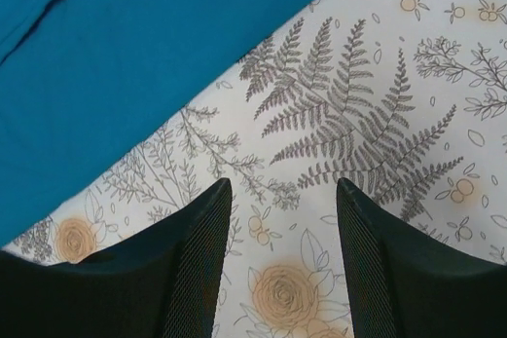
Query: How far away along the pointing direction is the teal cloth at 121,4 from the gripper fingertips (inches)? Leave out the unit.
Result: 6.7
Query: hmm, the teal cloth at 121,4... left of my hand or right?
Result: left
